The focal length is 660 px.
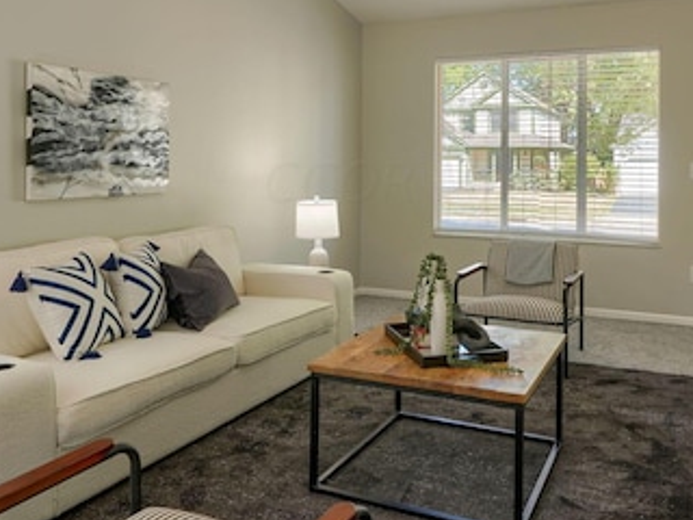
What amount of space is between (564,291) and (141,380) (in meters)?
2.32

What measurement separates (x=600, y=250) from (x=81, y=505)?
153 inches

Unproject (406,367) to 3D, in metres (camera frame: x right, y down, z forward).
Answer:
(0.23, 0.39, 2.50)

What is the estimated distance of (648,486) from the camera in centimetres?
249

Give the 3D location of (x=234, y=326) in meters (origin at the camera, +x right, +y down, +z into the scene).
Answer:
(-0.53, 0.30, 3.32)

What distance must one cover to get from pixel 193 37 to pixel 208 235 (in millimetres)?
1196

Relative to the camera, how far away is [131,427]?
105 inches

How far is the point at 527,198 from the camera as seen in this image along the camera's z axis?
17.2 feet

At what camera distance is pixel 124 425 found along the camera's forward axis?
262cm

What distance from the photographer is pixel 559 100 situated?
4988 mm

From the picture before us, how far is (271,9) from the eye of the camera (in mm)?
4532

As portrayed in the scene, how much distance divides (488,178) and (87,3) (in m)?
3.31

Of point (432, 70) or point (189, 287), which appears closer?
point (189, 287)

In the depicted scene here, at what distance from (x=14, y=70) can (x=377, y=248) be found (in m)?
3.44

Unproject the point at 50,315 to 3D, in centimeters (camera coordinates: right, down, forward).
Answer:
(-118, 21, 282)

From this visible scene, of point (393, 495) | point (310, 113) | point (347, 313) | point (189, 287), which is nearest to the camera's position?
point (393, 495)

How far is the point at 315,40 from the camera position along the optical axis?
16.5ft

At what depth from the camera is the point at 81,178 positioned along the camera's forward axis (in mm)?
3379

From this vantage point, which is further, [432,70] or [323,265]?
[432,70]

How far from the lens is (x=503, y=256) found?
441 centimetres

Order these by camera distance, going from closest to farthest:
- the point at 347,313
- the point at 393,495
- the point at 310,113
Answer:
the point at 393,495, the point at 347,313, the point at 310,113

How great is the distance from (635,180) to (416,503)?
11.0 ft

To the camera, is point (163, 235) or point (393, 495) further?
point (163, 235)
